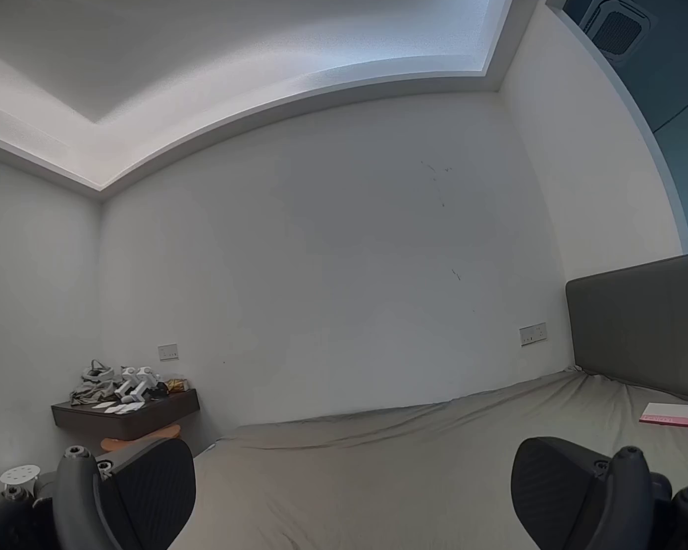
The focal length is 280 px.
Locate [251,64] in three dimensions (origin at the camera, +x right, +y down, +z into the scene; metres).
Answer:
(-0.694, -1.589, 1.671)

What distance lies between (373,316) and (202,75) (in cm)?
225.7

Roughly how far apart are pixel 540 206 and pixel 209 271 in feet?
6.679

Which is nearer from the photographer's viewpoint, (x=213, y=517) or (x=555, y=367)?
(x=213, y=517)

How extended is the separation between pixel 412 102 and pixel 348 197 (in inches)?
31.93

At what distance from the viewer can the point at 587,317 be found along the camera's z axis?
41.96 inches

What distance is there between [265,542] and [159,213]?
204.0 centimetres

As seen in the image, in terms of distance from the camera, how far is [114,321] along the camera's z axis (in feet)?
5.506

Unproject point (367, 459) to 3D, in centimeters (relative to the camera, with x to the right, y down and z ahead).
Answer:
(8.0, 65.9, 85.9)

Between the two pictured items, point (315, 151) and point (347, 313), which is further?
point (315, 151)

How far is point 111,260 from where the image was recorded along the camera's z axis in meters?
1.758

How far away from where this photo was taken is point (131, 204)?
5.932 ft

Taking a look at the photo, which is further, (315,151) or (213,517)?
(315,151)

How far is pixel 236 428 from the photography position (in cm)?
138.6

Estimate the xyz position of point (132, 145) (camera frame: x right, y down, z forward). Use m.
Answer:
(-1.720, -1.102, 1.741)

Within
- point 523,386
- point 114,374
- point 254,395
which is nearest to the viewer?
point 523,386

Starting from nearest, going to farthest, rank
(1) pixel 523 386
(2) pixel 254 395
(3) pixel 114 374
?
(1) pixel 523 386
(2) pixel 254 395
(3) pixel 114 374

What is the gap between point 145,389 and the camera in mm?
1209

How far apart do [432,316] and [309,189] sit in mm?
989

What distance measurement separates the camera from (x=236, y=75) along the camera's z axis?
5.516ft

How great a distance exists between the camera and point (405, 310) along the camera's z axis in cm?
141.4

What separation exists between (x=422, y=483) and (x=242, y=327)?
4.048ft

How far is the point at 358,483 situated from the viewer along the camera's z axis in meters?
0.710
